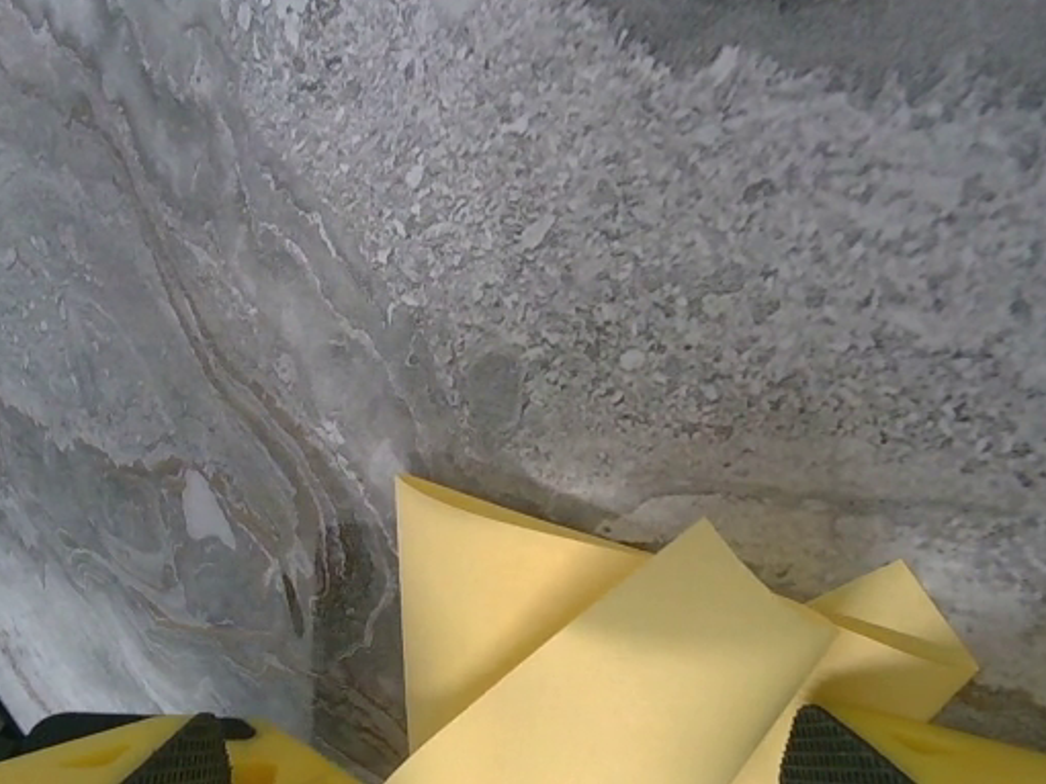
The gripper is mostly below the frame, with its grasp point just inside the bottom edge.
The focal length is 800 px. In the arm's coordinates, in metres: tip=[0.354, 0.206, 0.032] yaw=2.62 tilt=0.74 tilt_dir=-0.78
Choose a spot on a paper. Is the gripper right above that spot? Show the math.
Paper: pixel (604, 690)
Where the gripper would land: (572, 704)
Gap right in the image ≈ 0.004 m
Gap up in the image ≈ 0.003 m
Image right, in the arm's axes = (cos(yaw), sin(yaw)) = (cos(2.62), sin(2.62)) = (-0.867, 0.498)
Image up, in the arm's axes = (-sin(yaw), cos(yaw)) = (-0.498, -0.867)
Move = gap right * image right + gap up * image up = 0.004 * (-0.867, 0.498) + 0.003 * (-0.498, -0.867) = (-0.005, -0.001) m
New position = tip + move = (0.354, 0.206) + (-0.005, -0.001) = (0.349, 0.205) m
Length of the move = sqrt((-0.005)^2 + (-0.001)^2) = 0.005 m
Lined up (within 0.02 m)? 0.005 < 0.02, so yes
